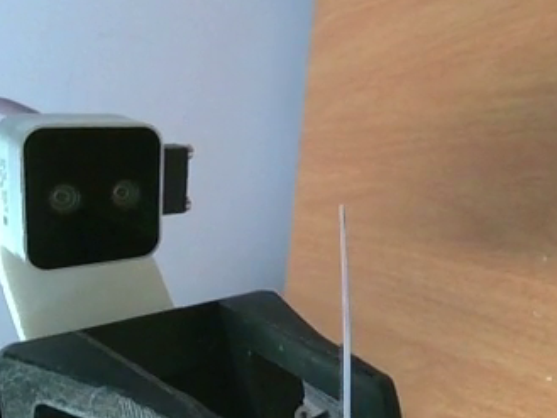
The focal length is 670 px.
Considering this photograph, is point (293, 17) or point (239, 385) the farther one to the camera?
point (293, 17)

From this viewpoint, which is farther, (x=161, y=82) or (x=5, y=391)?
(x=161, y=82)

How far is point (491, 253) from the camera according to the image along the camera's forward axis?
14.63 inches

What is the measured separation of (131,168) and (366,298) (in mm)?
331

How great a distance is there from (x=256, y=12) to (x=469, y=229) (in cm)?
42.7

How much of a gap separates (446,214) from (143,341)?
269 mm

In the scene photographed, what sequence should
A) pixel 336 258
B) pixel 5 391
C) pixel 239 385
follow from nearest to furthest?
pixel 5 391 → pixel 239 385 → pixel 336 258

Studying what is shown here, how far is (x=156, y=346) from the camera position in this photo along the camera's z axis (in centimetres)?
19.8

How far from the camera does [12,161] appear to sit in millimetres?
190

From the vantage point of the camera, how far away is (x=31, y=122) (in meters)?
0.189

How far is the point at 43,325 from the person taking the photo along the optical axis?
0.198m

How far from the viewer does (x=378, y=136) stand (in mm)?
515

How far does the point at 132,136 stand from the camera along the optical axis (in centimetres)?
20.4

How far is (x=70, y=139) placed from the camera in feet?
0.634

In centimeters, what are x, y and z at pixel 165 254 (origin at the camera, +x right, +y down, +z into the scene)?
(-11.7, 4.9, 71.0)

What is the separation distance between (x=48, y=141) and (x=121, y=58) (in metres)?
0.524

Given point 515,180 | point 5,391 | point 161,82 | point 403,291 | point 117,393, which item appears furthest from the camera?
point 161,82

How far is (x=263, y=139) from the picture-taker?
73.8 cm

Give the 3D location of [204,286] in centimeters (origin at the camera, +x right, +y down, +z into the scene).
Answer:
(-7.9, 8.5, 72.4)

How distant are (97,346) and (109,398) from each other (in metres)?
0.026

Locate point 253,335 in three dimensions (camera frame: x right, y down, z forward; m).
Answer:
(-0.007, 0.038, 0.198)

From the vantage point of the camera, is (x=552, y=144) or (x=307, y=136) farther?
(x=307, y=136)

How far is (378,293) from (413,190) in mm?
85
